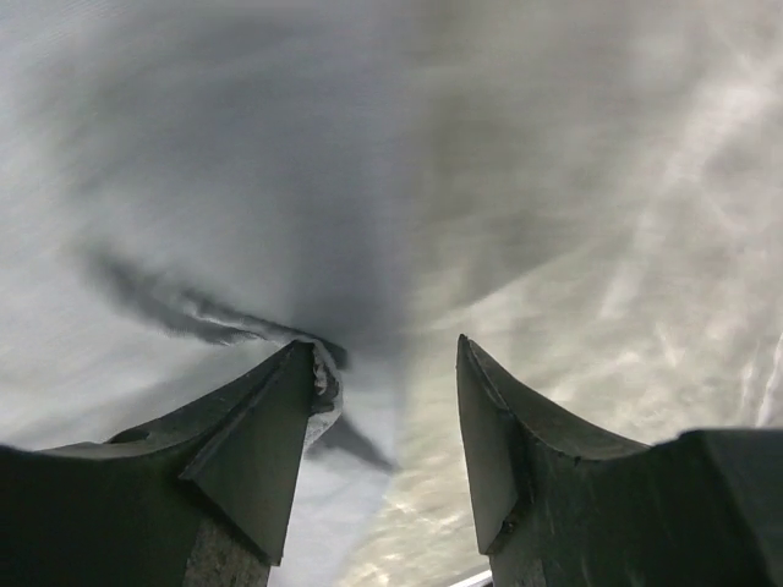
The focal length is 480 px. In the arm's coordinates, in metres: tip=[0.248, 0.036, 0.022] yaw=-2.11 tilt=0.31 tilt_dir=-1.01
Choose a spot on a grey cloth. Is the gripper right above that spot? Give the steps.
Grey cloth: pixel (204, 153)
Where the gripper would land: (379, 322)
Offset right in the image ≈ -0.043 m
Offset up in the image ≈ 0.060 m
Image right, in the arm's axes = (cos(yaw), sin(yaw)) = (cos(-2.11), sin(-2.11)) = (-0.513, -0.858)
Image up, in the arm's axes = (-sin(yaw), cos(yaw)) = (0.858, -0.513)
Move = offset right × image right + offset up × image up = -0.043 × (-0.513, -0.858) + 0.060 × (0.858, -0.513) = (0.074, 0.006) m
Goal = tip + move = (0.248, 0.036) + (0.074, 0.006) = (0.322, 0.042) m
Length of the move = √(0.074² + 0.006²) = 0.074 m
Lined up (within 0.02 m)? 0.074 ≥ 0.02, so no
